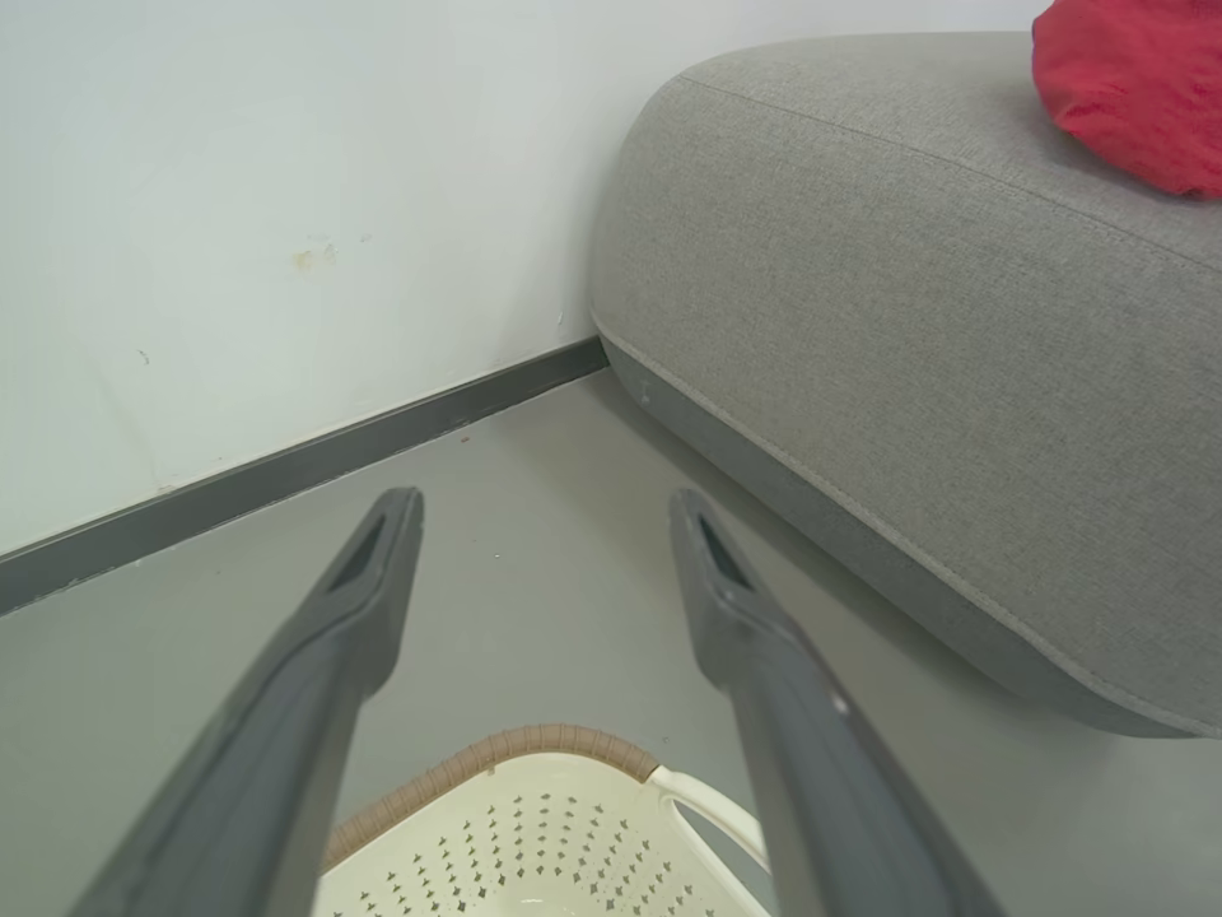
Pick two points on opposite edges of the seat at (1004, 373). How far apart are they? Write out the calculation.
True size: about 28.7 cm
Edges: (892, 600), (1107, 168)
Size in pixels = sqrt((1107 - 892)^2 + (600 - 168)^2) = 483 px
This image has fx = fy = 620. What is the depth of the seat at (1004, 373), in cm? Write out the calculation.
Distance = focal length * true size / size in pixels = 620 * 28.7 / 483 = 36.8 cm
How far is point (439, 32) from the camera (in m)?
0.413
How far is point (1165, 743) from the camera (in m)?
0.452
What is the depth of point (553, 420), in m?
0.676
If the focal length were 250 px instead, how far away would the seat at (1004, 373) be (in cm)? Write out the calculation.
Distance = focal length * true size / size in pixels = 250 * 28.7 / 483 = 14.9 cm
